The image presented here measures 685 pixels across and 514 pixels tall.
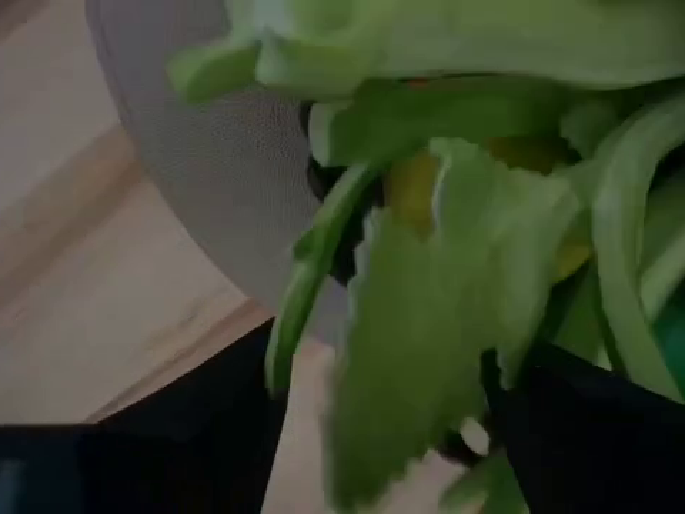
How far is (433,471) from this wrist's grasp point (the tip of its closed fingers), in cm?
20.4

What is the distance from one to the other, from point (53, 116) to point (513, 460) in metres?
0.191

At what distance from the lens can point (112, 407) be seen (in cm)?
22.0

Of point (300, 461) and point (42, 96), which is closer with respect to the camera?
point (42, 96)

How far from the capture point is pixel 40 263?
192mm

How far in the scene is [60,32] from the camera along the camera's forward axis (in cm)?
16.7

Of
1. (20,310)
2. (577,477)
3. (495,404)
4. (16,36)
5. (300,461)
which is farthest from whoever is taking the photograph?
(300,461)

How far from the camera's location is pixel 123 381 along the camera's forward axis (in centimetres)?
21.7

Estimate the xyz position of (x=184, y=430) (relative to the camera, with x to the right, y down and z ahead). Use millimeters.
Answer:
(-20, 22, 58)

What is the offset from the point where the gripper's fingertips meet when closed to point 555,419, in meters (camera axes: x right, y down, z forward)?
(0.023, 0.006, -0.035)

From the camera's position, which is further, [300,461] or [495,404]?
[300,461]

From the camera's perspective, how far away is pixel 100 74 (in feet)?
0.572

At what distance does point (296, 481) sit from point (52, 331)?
0.488 ft

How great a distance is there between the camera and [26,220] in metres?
0.185

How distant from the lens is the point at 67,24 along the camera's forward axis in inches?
6.57

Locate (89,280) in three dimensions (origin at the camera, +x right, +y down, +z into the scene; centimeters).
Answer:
(-10.8, 1.0, 19.8)

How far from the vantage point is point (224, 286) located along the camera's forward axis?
21.2cm

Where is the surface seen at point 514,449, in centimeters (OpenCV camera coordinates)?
(3.4, 3.8, 8.9)

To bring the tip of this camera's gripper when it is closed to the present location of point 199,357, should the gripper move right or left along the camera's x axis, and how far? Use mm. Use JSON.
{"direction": "left", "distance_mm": 80}

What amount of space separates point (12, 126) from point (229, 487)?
6.81 inches

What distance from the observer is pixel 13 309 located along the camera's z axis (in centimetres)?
19.6

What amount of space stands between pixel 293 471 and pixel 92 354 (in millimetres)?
123

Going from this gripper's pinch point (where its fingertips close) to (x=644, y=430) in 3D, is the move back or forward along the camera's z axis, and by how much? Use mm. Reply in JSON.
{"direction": "back", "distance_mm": 52}

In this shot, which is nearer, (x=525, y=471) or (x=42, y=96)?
(x=525, y=471)

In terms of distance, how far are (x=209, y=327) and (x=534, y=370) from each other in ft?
0.548

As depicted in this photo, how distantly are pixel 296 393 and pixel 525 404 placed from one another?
6.69 inches

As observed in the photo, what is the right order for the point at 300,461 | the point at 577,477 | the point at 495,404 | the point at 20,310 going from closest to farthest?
the point at 577,477 → the point at 495,404 → the point at 20,310 → the point at 300,461
